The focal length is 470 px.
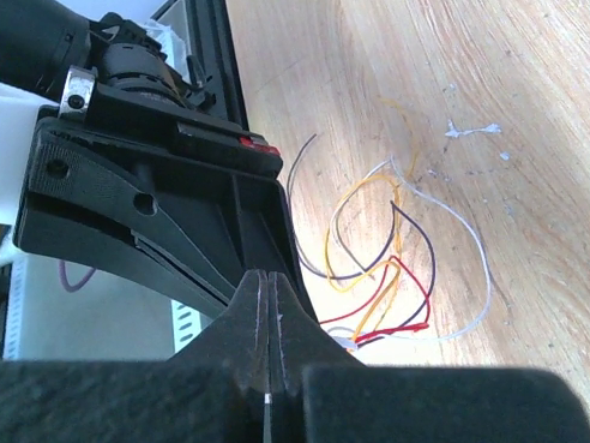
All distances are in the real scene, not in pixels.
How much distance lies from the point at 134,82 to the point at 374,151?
22.5 centimetres

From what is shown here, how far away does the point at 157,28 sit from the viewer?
2.260 feet

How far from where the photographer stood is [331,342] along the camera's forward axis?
88mm

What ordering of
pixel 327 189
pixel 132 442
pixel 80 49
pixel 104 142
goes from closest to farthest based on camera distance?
pixel 132 442
pixel 104 142
pixel 80 49
pixel 327 189

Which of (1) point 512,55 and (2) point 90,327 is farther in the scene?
(2) point 90,327

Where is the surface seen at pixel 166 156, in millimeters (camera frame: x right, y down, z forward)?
(-51, -26, 185)

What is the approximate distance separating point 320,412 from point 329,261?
367mm

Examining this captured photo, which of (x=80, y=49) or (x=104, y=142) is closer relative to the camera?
(x=104, y=142)

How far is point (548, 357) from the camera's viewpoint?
280 mm

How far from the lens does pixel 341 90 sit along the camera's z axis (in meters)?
0.445

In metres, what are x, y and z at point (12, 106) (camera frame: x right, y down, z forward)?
(-0.108, -0.044, 0.176)

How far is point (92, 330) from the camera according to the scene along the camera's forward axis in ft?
1.914

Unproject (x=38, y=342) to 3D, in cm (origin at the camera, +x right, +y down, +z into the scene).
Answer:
(-36.9, 17.4, 66.1)

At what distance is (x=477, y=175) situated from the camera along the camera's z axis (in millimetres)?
340

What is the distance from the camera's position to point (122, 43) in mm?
276

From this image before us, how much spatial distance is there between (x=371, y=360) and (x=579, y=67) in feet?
0.811

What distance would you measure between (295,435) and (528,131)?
0.346 meters

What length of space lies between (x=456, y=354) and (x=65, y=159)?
0.863ft

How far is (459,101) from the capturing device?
14.41 inches

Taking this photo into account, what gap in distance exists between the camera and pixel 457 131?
14.18 inches

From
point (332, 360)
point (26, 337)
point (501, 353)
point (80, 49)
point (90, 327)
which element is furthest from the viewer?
point (26, 337)

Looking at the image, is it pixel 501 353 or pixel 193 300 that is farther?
pixel 501 353

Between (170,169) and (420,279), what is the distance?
21.8 centimetres
